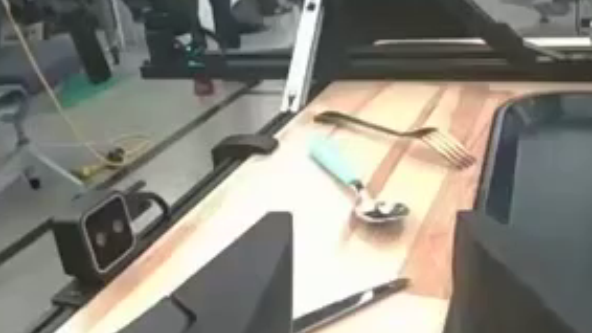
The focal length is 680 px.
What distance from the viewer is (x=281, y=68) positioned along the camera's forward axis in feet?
2.797

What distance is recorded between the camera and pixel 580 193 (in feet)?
1.615

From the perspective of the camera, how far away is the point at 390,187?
1.782 ft

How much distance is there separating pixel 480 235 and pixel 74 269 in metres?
0.405

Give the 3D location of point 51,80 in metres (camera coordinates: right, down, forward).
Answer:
(-0.921, -0.325, 2.548)

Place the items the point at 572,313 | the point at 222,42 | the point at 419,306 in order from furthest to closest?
the point at 222,42 → the point at 419,306 → the point at 572,313

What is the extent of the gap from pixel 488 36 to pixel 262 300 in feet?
2.340

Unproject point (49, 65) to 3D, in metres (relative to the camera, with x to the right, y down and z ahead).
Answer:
(-0.946, -0.387, 2.590)

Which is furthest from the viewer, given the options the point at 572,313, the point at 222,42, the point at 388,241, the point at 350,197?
the point at 222,42

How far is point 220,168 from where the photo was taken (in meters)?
0.614

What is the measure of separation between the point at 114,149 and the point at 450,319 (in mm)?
2708

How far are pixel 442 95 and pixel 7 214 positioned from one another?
2189 mm

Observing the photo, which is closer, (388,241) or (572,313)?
(572,313)

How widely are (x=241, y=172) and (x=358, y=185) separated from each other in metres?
0.116

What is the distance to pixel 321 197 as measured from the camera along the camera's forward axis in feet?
1.766

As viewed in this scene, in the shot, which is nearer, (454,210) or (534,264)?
(534,264)

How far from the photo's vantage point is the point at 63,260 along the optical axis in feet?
1.497

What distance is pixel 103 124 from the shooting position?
3.244 metres

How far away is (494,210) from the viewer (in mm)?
466

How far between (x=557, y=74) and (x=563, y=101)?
122 millimetres

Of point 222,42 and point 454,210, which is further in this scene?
point 222,42

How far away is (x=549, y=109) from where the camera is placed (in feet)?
2.022

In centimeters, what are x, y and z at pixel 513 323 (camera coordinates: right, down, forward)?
(2.6, 1.9, 8.2)
